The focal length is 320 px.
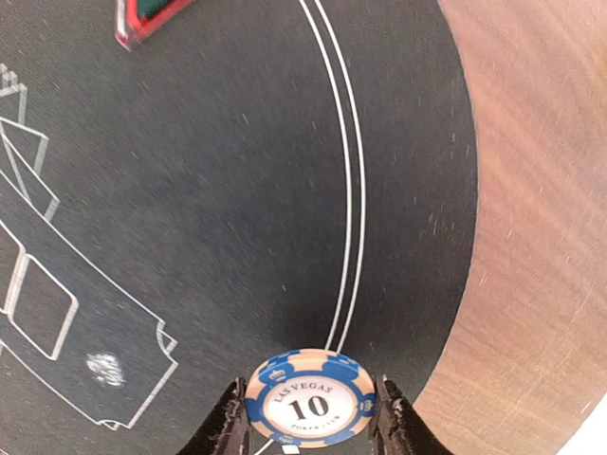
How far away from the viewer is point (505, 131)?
111 millimetres

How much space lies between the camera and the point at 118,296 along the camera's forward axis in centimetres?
11.0

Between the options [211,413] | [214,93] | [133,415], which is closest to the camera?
[211,413]

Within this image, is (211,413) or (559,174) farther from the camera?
(559,174)

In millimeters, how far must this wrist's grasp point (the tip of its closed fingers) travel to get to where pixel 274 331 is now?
32

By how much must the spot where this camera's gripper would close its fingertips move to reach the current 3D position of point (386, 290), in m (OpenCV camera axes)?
(0.028, -0.030, 0.025)

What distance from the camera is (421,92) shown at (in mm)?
105

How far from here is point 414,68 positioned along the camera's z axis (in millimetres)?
103

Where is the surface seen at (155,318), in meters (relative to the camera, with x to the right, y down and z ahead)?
(-0.060, 0.037, 0.113)

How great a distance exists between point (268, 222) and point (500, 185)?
0.09 metres

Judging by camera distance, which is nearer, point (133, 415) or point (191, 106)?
point (191, 106)

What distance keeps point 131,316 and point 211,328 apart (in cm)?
3.4

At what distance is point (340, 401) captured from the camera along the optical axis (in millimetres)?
84

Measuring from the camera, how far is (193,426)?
123 mm

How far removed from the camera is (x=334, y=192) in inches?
4.29

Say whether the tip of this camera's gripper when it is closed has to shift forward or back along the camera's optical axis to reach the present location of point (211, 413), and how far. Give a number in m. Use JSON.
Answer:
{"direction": "back", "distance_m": 0.021}

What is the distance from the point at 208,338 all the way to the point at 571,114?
19.2cm

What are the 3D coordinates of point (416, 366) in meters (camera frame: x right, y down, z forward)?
(0.047, 0.061, 0.125)

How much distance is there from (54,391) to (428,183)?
205mm

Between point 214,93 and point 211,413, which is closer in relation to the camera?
point 211,413

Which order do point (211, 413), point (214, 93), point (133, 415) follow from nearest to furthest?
1. point (211, 413)
2. point (214, 93)
3. point (133, 415)

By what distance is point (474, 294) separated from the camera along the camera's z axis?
12.3cm

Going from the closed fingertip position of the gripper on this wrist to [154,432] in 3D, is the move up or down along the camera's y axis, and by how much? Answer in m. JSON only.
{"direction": "down", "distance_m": 0.048}

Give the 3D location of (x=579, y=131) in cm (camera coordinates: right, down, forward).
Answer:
(13.2, -4.6, 11.4)

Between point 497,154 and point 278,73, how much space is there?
0.297 feet

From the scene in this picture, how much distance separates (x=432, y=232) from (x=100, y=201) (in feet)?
0.41

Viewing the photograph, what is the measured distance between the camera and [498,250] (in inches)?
4.73
